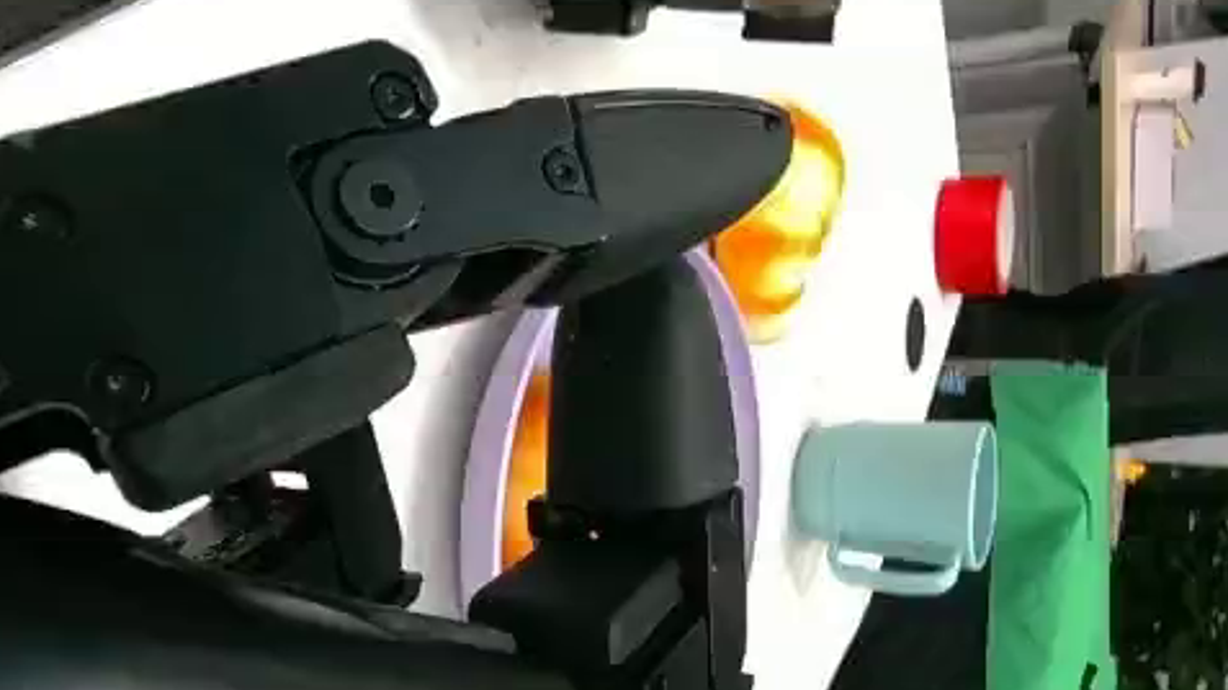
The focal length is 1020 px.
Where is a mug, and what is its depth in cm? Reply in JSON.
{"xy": [899, 495], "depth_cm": 52.9}
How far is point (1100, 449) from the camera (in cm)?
111.3
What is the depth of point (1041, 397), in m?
1.127
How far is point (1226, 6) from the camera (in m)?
1.827
